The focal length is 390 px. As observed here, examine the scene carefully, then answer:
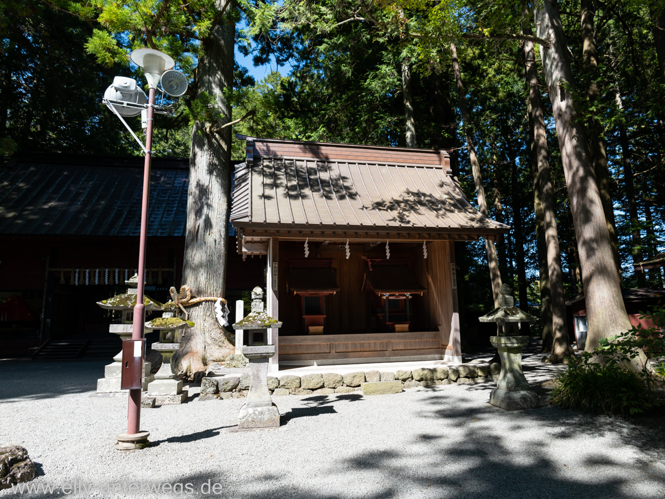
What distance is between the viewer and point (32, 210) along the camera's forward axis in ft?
45.5

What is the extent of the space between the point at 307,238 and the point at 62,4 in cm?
817

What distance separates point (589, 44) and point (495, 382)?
33.2 feet

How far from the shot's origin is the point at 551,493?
328 centimetres

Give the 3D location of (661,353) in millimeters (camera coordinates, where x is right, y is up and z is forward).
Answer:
(4264, -1351, 5062)

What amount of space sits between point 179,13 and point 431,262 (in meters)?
8.29

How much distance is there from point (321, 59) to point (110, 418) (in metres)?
14.3

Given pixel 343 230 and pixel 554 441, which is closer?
pixel 554 441

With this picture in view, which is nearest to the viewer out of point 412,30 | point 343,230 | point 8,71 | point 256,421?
point 256,421

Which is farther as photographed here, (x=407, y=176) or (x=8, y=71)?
(x=8, y=71)

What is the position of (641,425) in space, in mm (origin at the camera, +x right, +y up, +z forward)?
(3810, -2167, 4816)

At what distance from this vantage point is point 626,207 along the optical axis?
66.9 feet

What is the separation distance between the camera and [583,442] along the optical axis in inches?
173

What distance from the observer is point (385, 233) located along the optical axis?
320 inches

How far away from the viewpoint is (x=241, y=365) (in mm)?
8320

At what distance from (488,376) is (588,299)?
8.54 ft

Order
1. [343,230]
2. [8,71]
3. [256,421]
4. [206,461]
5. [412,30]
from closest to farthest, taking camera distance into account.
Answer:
1. [206,461]
2. [256,421]
3. [343,230]
4. [412,30]
5. [8,71]

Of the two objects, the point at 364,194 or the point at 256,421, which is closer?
the point at 256,421

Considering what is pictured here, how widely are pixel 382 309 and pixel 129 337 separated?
603 cm

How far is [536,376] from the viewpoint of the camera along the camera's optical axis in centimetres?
823

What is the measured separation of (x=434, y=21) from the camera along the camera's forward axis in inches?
340

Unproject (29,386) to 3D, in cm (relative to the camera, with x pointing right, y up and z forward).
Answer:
(-640, -290, 824)

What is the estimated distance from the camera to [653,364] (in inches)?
265
